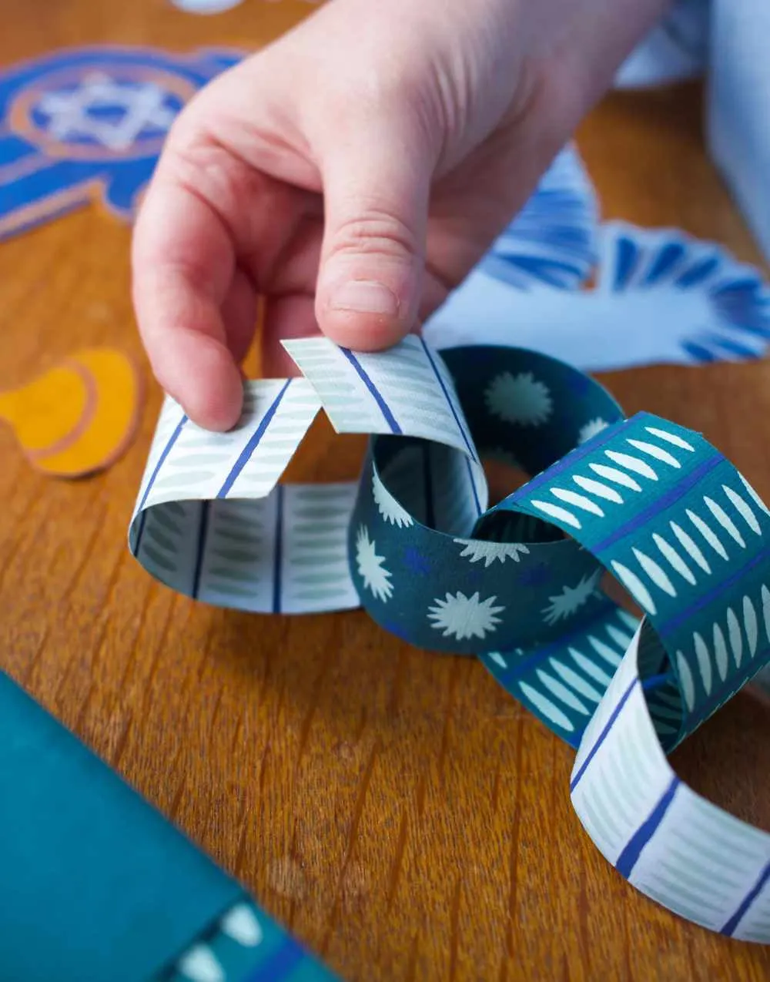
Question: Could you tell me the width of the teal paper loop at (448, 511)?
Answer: 7.0 cm

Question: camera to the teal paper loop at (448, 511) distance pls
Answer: 34.8 cm

